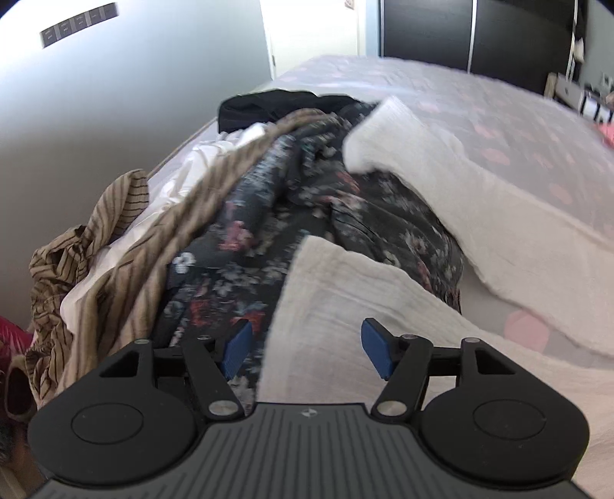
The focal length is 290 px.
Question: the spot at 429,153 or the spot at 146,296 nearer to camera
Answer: the spot at 146,296

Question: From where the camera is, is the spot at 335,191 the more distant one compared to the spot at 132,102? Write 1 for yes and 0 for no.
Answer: 0

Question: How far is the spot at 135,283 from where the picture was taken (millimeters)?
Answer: 186 mm

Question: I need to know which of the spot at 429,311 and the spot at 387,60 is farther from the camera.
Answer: the spot at 387,60

